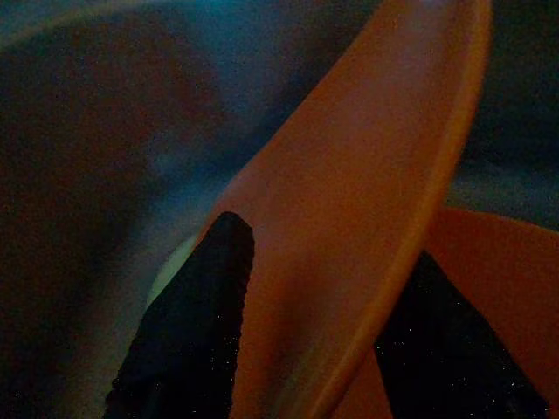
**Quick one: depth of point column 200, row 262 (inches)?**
2.9 in

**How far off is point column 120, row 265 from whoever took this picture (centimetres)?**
24.2 cm

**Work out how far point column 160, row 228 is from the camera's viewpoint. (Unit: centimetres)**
25.7 cm

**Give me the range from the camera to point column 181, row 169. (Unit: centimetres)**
25.3 cm

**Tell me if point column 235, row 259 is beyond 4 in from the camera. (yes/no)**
No

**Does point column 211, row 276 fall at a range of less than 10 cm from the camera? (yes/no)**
Yes

